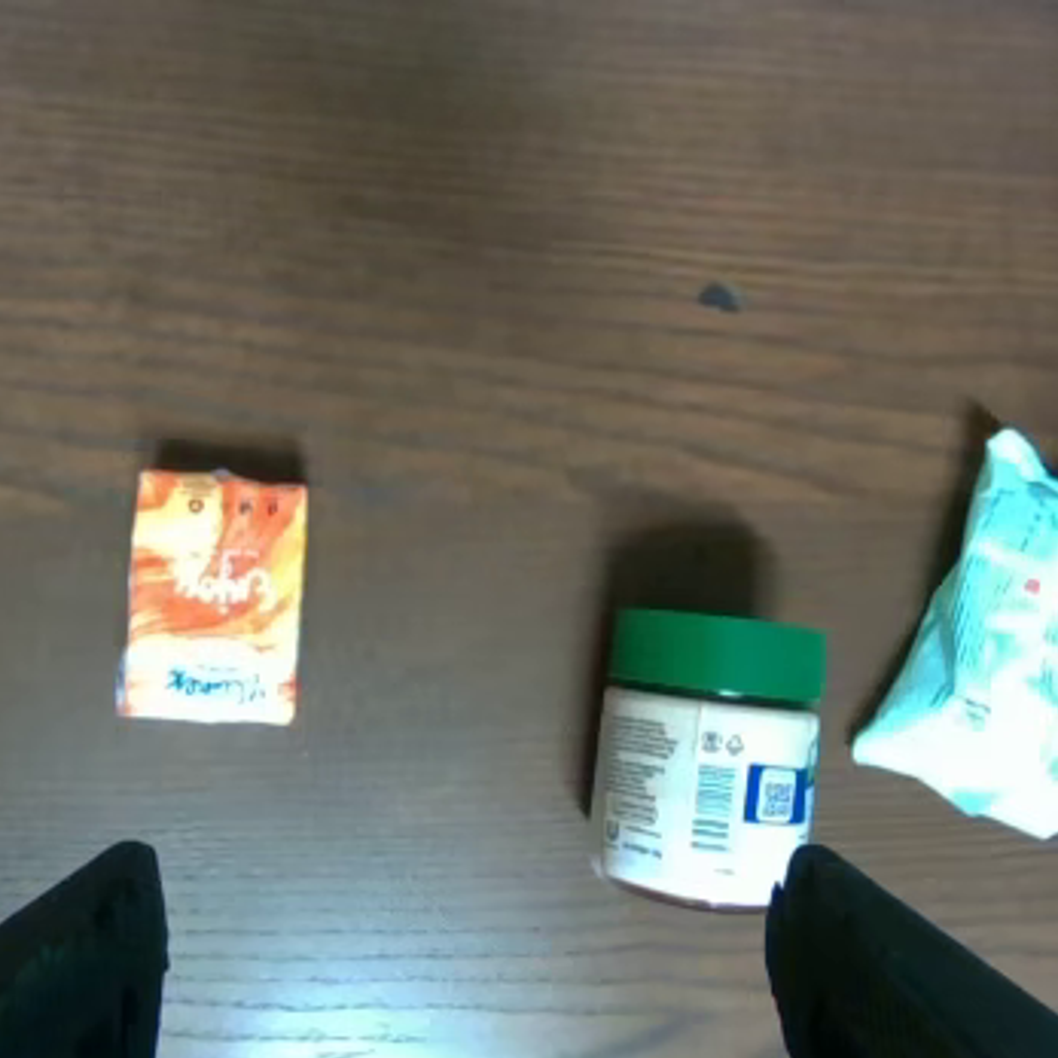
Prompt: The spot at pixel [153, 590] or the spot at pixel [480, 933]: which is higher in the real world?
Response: The spot at pixel [153, 590] is higher.

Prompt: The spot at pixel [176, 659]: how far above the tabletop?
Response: Its height is 2.9 centimeters.

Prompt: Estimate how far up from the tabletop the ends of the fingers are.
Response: I'd estimate 24.0 centimeters.

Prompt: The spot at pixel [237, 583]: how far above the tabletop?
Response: Its height is 2.9 centimeters.

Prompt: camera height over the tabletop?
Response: The camera is at 33.5 centimeters.

